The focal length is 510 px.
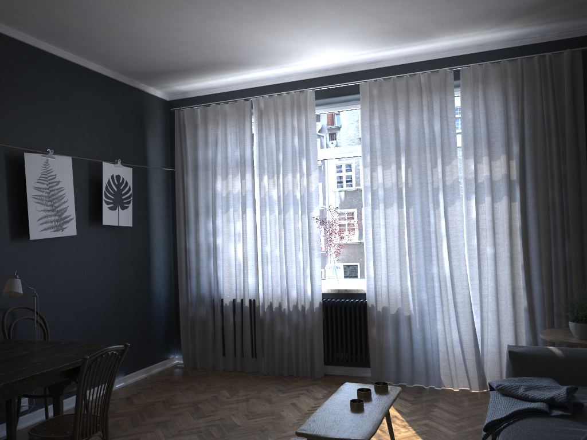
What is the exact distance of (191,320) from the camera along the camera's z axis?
5430mm

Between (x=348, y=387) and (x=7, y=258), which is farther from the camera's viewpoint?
(x=7, y=258)

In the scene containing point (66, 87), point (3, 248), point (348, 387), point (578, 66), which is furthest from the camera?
point (66, 87)

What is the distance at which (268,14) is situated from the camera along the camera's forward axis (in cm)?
374

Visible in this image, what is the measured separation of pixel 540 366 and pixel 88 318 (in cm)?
359

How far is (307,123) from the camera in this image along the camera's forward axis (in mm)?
4888

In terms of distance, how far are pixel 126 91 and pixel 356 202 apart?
101 inches

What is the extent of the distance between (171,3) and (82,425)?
274 cm

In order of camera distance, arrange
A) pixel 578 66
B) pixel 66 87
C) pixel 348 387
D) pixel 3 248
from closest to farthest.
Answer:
pixel 348 387
pixel 3 248
pixel 578 66
pixel 66 87

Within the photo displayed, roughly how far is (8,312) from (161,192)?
7.39 feet

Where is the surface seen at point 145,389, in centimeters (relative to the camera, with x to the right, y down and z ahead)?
(-136, 149, 469)

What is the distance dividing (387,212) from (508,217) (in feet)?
3.32

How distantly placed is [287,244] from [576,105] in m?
2.75

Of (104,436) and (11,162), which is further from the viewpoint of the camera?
(11,162)

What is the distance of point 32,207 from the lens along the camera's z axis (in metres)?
3.87

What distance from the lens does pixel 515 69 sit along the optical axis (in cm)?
427

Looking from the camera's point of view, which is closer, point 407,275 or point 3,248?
point 3,248

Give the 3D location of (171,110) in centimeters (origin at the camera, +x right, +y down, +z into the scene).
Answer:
(-132, -127, 549)

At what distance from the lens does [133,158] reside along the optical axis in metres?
5.14

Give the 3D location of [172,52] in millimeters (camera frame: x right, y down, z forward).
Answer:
(-1051, -1531, 4427)

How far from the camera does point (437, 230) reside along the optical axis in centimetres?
441

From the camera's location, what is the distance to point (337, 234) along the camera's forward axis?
4.93m

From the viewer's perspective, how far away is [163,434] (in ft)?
11.7
